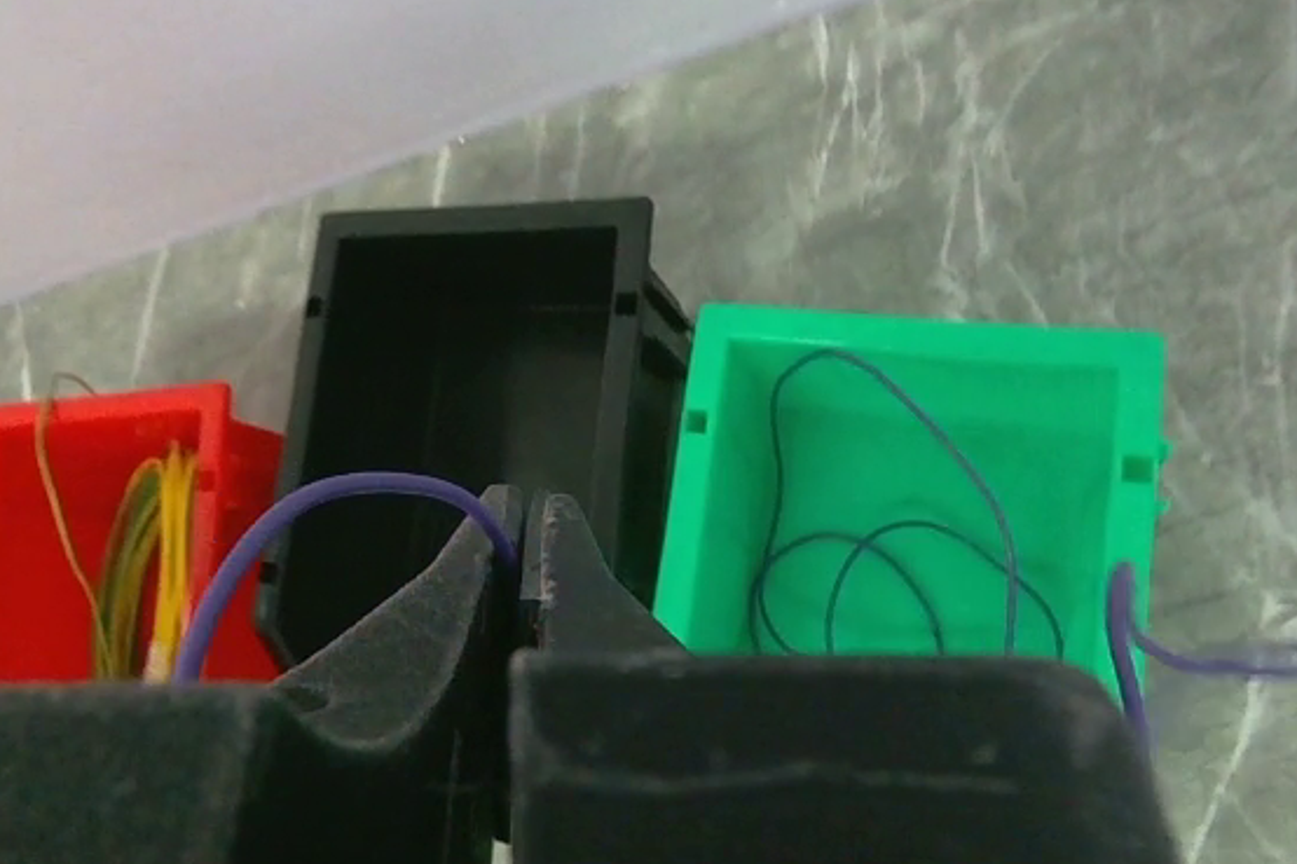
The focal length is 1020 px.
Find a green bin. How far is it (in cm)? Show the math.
Location: (1040, 394)
Endpoints: (674, 469), (1157, 513)
Apparent size = √((1157 - 674)² + (513 - 469)²) = 485 px
True size ≈ 11.9 cm
Distance from the camera = focal length · true size / apparent size = 1020 · 11.9 / 485 = 25.0 cm
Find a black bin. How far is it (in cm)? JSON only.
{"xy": [495, 336], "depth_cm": 40.2}
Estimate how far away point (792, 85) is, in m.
0.386
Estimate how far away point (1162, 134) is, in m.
0.336
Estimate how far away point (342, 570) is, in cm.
35.1
